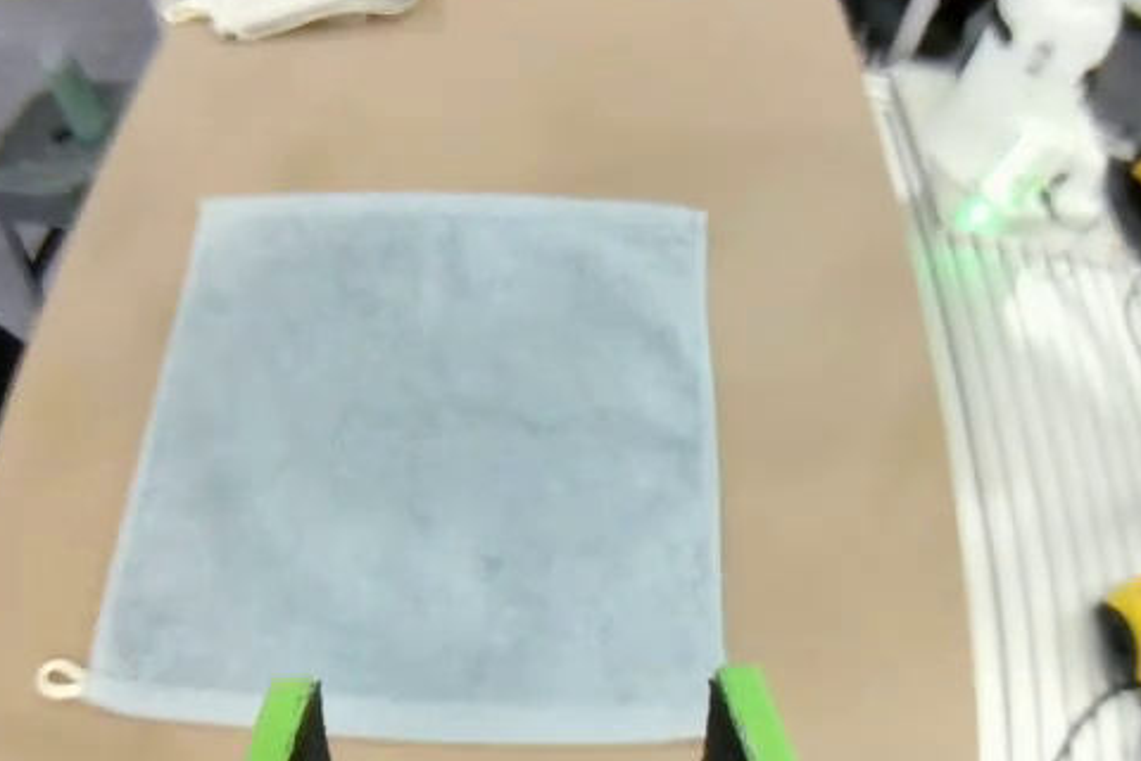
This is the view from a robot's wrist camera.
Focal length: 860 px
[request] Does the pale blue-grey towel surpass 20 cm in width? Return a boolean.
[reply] True
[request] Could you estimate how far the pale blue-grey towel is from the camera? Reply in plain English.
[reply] Somewhere near 48.1 cm.
